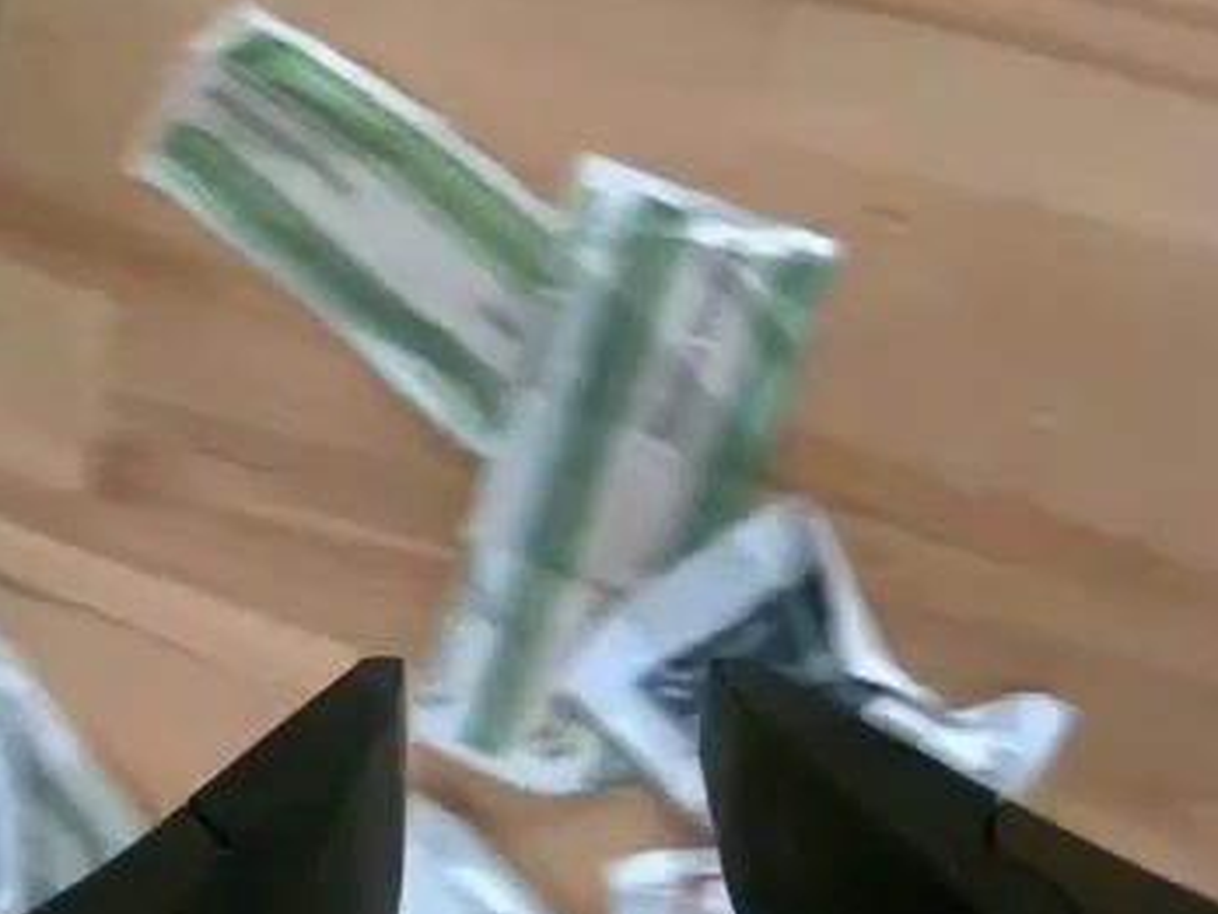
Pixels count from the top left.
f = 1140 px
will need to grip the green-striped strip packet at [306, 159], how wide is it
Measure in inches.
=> 1.3
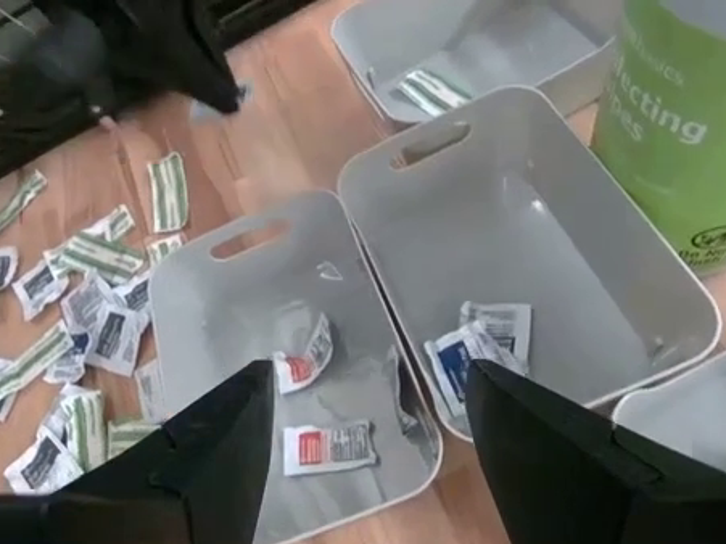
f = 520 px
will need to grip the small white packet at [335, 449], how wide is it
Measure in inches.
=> 1.0
